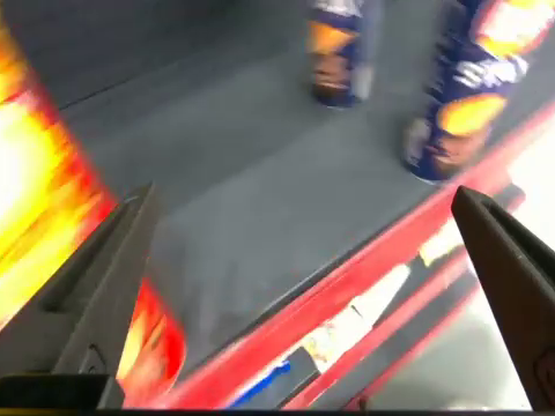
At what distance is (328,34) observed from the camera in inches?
14.77

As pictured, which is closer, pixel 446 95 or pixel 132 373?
pixel 132 373

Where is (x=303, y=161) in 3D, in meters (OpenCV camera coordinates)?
(0.027, -0.049, 0.401)

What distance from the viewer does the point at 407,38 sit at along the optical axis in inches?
20.60

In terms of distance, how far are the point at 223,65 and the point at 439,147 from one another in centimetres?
30.0

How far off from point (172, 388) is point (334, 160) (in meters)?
0.26

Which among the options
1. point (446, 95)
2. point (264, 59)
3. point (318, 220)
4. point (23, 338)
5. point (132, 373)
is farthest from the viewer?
point (264, 59)

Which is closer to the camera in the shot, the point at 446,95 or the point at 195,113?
the point at 446,95

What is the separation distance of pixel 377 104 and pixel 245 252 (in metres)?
0.24

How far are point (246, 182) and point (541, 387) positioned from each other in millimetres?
324

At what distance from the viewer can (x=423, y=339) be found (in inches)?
44.10

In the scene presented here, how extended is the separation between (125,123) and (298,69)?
226mm

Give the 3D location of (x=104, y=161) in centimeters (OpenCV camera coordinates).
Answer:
(-19.1, -5.2, 42.1)

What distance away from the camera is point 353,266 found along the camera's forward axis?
326 millimetres

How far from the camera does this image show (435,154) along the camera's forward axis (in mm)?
346

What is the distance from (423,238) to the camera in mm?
372

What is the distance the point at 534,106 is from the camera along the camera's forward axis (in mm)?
424

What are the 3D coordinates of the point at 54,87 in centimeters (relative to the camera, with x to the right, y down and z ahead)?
(-23.2, -12.6, 39.7)

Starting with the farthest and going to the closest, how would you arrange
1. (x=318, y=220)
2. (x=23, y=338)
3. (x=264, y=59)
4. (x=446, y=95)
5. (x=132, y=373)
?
(x=264, y=59), (x=318, y=220), (x=446, y=95), (x=132, y=373), (x=23, y=338)

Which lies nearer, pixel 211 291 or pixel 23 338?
pixel 23 338

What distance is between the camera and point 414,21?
1.815 feet

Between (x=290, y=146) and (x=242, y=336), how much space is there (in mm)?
212

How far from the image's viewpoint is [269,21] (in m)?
0.50
